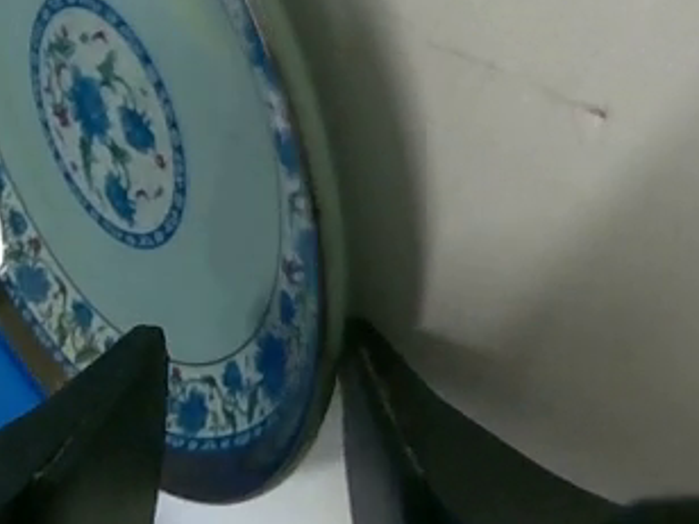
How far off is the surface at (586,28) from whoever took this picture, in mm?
That's 98mm.
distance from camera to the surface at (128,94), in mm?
About 159mm.
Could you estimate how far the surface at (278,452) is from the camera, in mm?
Roughly 158mm from the viewpoint.
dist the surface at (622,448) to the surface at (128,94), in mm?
About 101mm.
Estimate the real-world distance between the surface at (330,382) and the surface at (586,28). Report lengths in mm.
Around 67mm, point to point.
